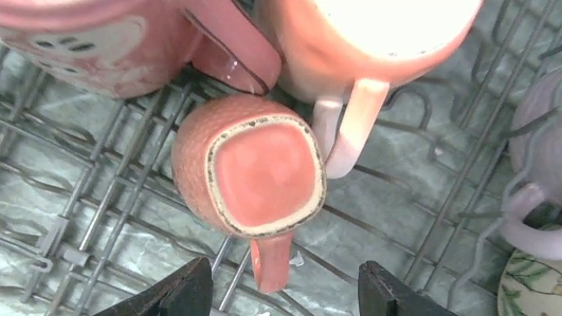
The way the mug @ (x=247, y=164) must go, vertically in the frame, to land at the handle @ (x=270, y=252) is down.
As the camera sees it, getting the dish rack @ (x=73, y=219) to the handle @ (x=270, y=252) takes a move of 11.3 centimeters right, 1.3 centimeters down and 5.6 centimeters back.
toward the dish rack @ (x=73, y=219), the camera-relative depth direction for the mug: farther
The side of the image the mug must move toward to reach the dish rack @ (x=73, y=219) is the left.
